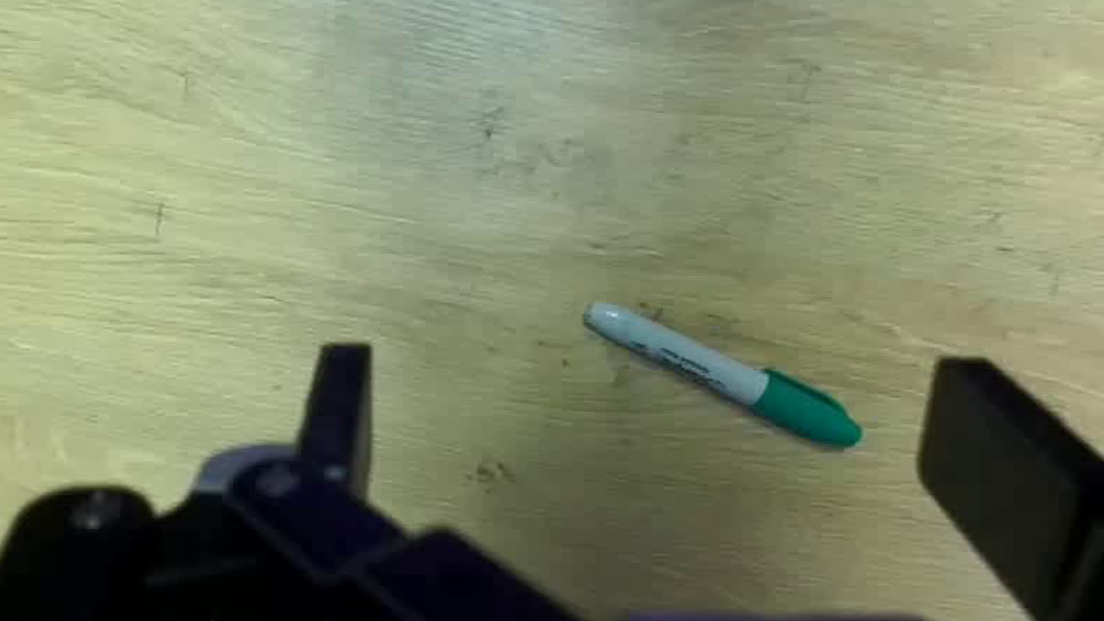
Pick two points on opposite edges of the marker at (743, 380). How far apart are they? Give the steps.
True span: about 14.1 cm
Edge pixels: (591, 304), (858, 438)
Span in the image = sqrt((858 - 591)^2 + (438 - 304)^2) = 299 px
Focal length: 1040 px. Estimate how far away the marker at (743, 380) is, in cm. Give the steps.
Distance from the camera = focal length * true span / span in the image = 1040 * 14.1 / 299 = 49.0 cm
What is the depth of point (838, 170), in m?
0.470
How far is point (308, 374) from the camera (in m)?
0.512
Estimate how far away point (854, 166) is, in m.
0.469
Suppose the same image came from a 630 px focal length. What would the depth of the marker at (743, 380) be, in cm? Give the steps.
Distance from the camera = focal length * true span / span in the image = 630 * 14.1 / 299 = 29.7 cm
